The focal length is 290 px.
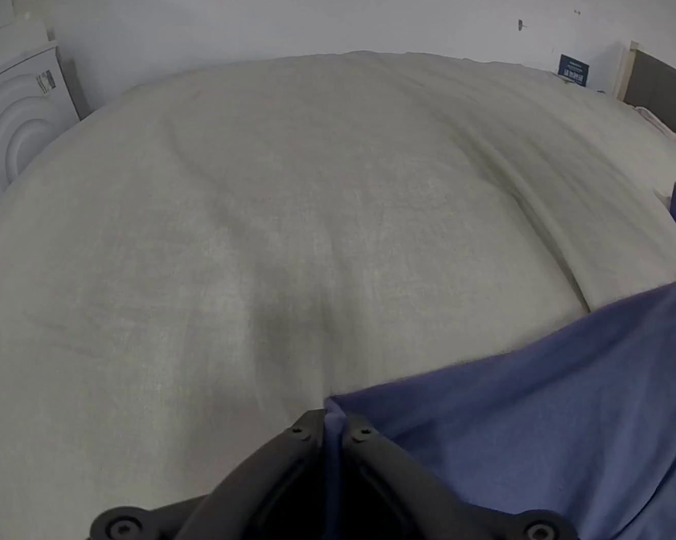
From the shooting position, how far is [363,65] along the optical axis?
492 millimetres

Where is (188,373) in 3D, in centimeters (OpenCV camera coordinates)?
(-6.5, 4.4, 11.0)

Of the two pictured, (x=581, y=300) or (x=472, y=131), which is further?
(x=472, y=131)

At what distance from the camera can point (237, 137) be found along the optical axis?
0.824 feet

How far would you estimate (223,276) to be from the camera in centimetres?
14.3

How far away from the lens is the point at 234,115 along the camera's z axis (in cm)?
29.6

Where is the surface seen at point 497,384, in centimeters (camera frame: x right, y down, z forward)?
(6.9, 4.8, 10.6)

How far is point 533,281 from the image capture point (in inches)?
5.33

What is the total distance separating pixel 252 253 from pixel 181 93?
52.2 centimetres

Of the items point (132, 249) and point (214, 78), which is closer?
point (132, 249)

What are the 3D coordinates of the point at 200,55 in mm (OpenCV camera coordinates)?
(-449, -718, 723)

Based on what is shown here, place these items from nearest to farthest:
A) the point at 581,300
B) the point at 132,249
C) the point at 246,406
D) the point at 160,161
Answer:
1. the point at 246,406
2. the point at 581,300
3. the point at 132,249
4. the point at 160,161

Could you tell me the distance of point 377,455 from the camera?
7.1 centimetres

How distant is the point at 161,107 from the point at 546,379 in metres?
0.596

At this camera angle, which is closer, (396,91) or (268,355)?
(268,355)

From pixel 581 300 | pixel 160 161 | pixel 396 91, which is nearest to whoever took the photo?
pixel 581 300

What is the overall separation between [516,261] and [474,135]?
0.544 ft

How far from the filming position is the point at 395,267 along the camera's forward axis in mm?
144

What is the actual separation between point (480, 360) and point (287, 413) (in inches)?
3.25

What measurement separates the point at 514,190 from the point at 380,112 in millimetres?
166

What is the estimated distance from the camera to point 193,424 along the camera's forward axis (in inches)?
3.78

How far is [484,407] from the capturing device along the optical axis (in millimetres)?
102

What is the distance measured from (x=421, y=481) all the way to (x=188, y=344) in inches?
4.34
